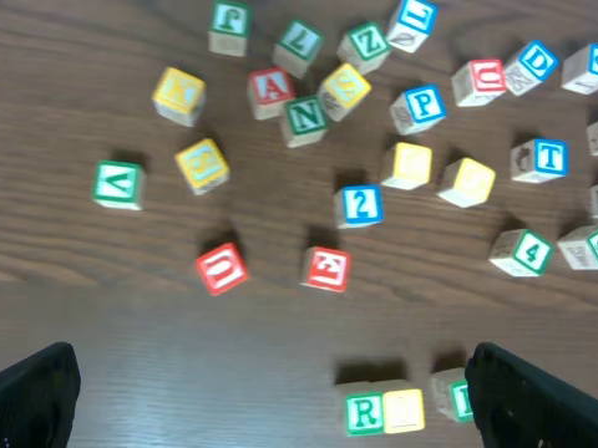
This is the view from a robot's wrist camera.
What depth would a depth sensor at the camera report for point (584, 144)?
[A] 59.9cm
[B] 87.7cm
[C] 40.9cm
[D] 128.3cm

[C] 40.9cm

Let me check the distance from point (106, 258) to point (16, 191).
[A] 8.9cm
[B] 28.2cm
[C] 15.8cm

[A] 8.9cm

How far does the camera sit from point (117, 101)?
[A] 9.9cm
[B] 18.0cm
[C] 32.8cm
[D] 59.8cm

[C] 32.8cm

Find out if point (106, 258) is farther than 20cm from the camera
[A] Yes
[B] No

[A] Yes

